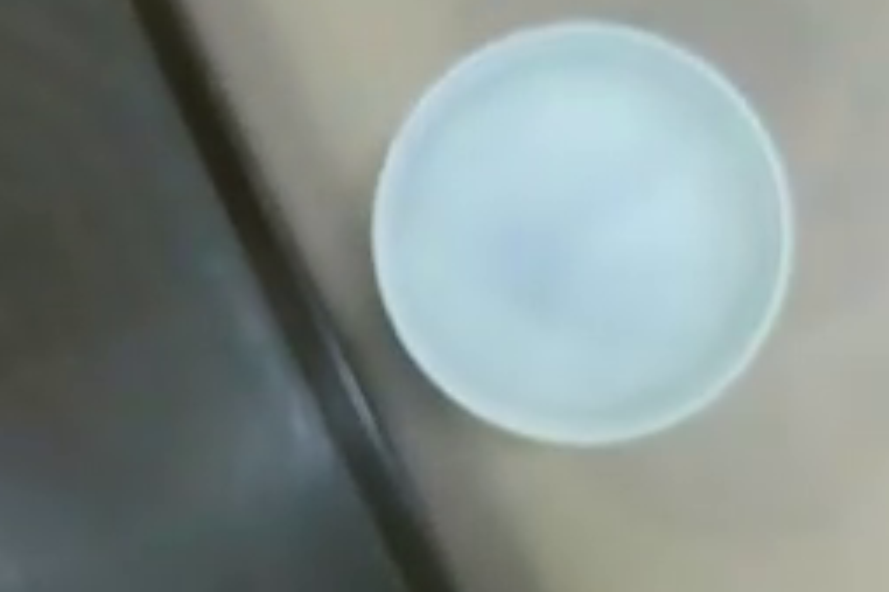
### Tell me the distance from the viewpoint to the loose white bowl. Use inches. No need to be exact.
About 15 in from the camera.

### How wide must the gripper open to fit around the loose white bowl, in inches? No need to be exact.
I'd put it at 4 in.

